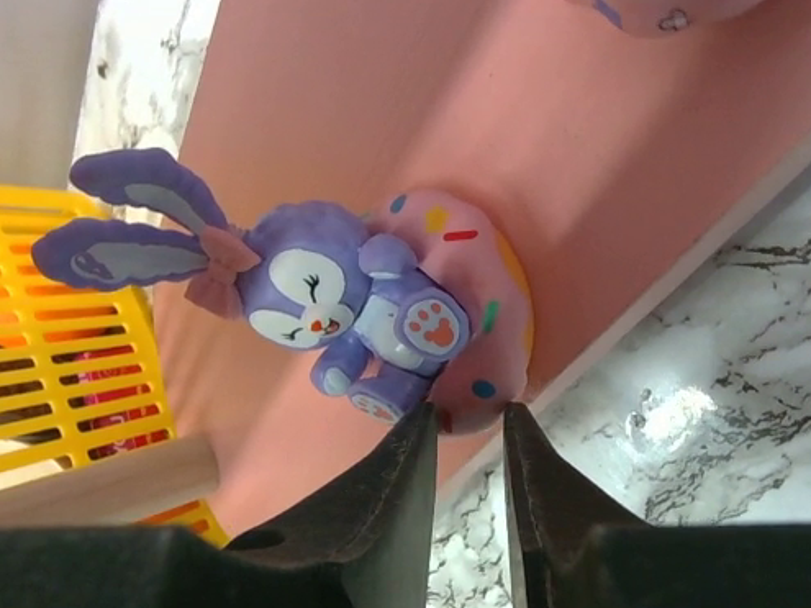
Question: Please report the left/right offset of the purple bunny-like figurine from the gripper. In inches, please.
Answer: left: 1.3

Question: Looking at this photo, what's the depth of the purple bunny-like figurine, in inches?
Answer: 5.6

